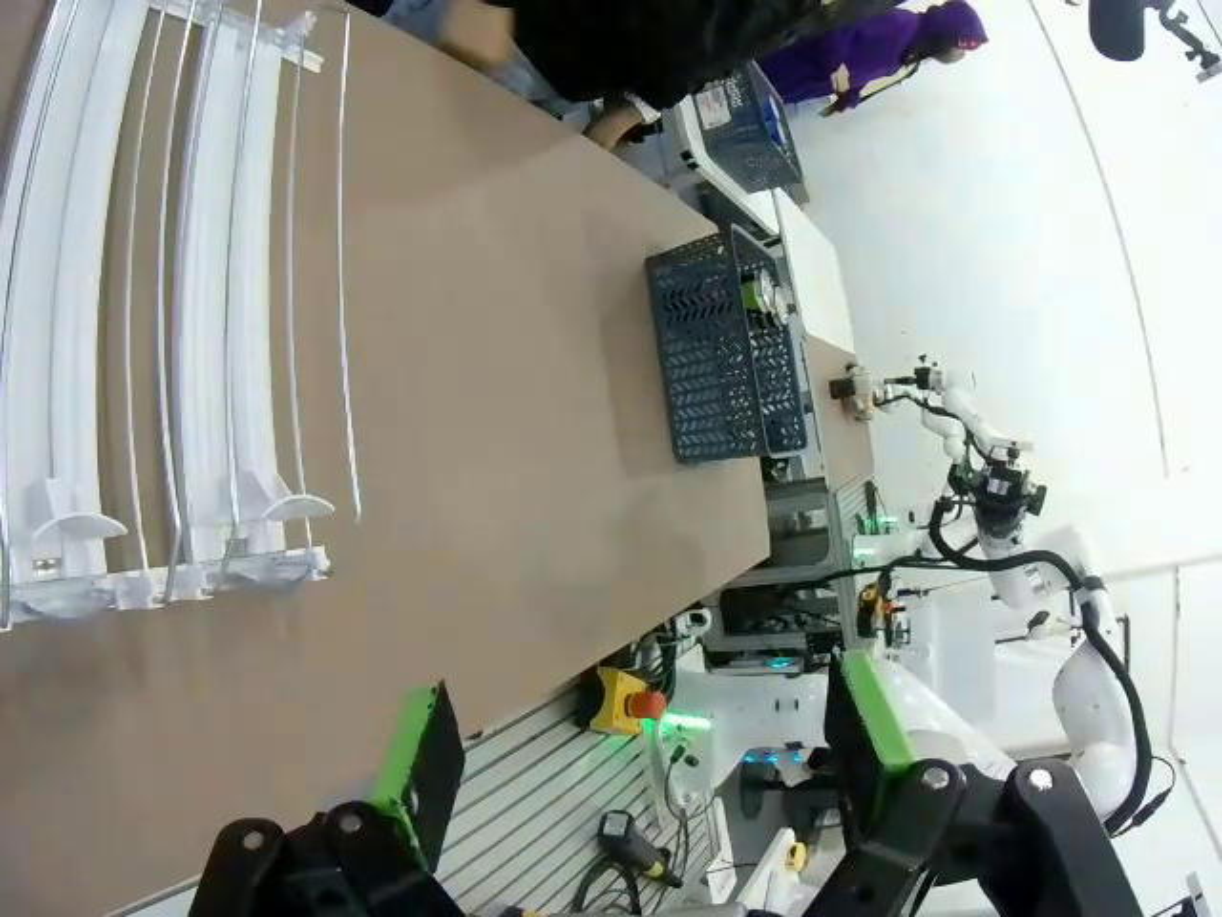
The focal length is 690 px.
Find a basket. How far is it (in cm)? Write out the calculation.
Position in the image: (728, 362)
Endpoints: (709, 237), (742, 456)
Size in the image = √((742 - 709)² + (456 - 237)²) = 221 px
Actual size ≈ 28.2 cm
Depth = focal length · actual size / size in the image = 690 · 28.2 / 221 = 88.0 cm
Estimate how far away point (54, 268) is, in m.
0.248
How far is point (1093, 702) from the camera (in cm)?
74.0
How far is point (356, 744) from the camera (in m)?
0.399
